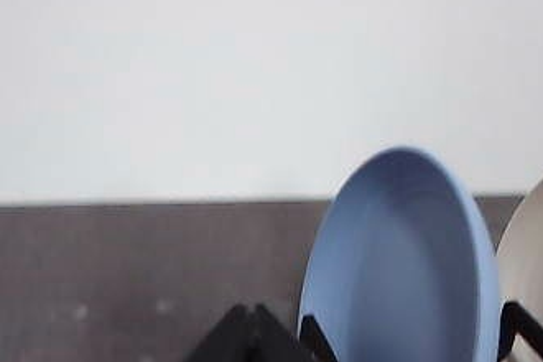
Which direction, right or left, would you tug the blue plate at (x=402, y=293) to get it nearer the middle of the image?
Answer: left
If the camera rolled a half turn around its lens axis, which side of the image would the blue plate at (x=402, y=293) be on, right or left?
Answer: left
